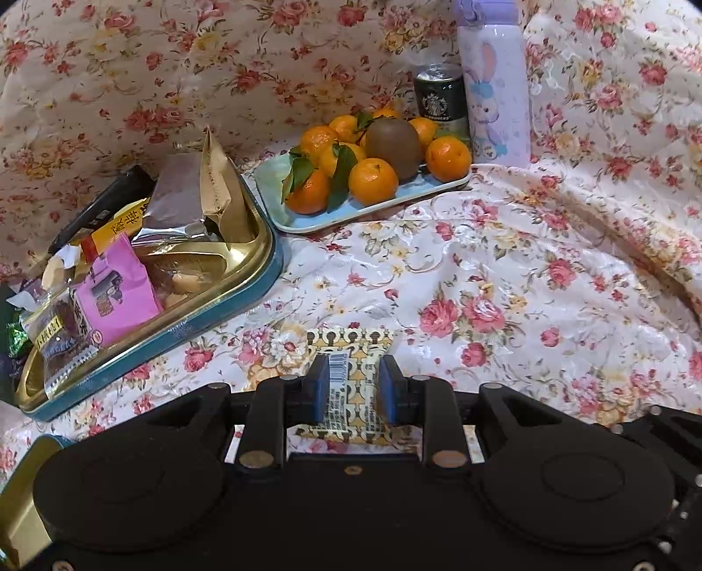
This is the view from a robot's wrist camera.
**Estimate the distance between the camera and the point at x=246, y=115. (in cm)**
28.9

**Along the viewing direction, how far away is the point at x=180, y=143 in cm?**
28.3

**Less than 14 cm between the lens and the point at x=297, y=43? Reply YES or NO.**
NO

**please estimate depth for the point at x=538, y=153
(in cm)**
30.0

